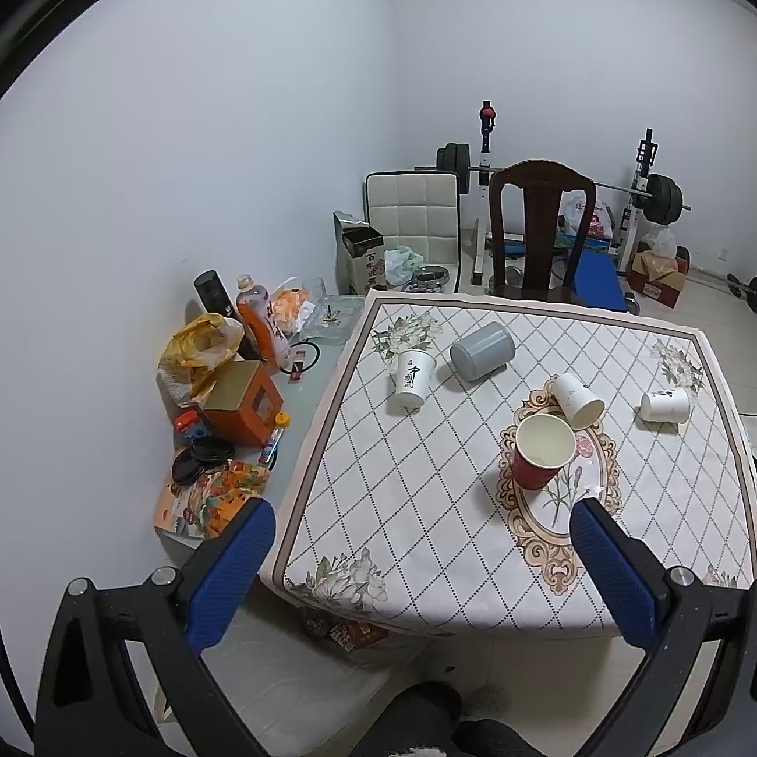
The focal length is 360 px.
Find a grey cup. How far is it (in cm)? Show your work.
Location: (483, 351)
Opposite edges: (470, 333), (493, 372)
Size in pixels = sqrt((493 - 470)^2 + (372 - 333)^2) = 45 px
Actual size ≈ 8.6 cm
Depth = focal length * actual size / size in pixels = 360 * 8.6 / 45 = 68.8 cm
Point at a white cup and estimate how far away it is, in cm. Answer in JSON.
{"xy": [579, 402], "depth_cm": 57.0}
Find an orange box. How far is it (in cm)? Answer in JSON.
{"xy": [244, 402], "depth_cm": 55.7}
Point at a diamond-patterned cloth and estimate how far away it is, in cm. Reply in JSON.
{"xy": [418, 495], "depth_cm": 55.6}
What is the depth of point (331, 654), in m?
0.598
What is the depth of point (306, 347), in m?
0.797
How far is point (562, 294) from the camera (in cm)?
142.3
